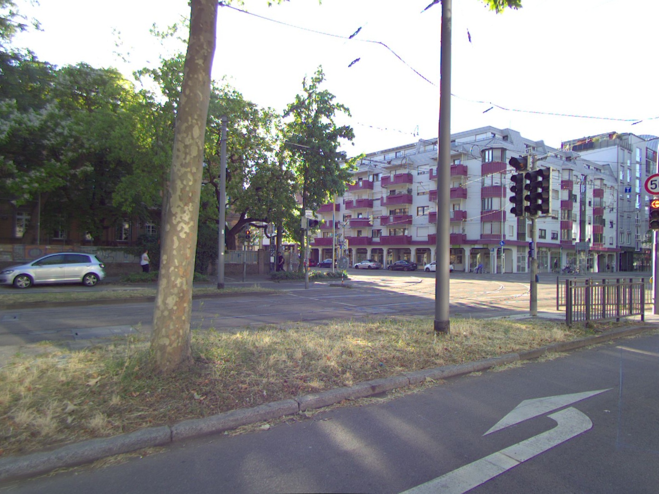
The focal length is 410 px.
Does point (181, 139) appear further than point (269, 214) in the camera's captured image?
No

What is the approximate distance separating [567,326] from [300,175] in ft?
84.4

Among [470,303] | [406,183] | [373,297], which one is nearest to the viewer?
[470,303]

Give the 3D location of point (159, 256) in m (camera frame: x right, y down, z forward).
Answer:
(-1.74, 0.09, 4.15)

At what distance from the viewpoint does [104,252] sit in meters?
24.4

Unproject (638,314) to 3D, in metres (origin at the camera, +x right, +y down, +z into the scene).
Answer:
(7.85, 1.64, 10.34)

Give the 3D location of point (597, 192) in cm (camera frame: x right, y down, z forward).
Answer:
(4283, -836, 6502)

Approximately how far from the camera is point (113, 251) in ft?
81.4

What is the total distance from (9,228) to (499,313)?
4240cm

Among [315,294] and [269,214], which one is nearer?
[315,294]

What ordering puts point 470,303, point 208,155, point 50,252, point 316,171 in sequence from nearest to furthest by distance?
point 470,303 < point 50,252 < point 208,155 < point 316,171

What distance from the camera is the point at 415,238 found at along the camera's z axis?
56041mm

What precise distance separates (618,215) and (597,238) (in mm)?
12224

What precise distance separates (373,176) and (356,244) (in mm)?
10906

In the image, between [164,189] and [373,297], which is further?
[373,297]

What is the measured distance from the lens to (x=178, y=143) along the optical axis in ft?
13.7

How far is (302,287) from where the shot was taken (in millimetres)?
18184

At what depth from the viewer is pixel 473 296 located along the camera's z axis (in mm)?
15653

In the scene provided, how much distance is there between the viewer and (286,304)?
1240 centimetres

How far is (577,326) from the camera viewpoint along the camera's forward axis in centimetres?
783

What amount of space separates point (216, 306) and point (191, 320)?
2.55 meters

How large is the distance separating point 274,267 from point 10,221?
986 inches

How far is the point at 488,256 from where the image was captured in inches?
1927
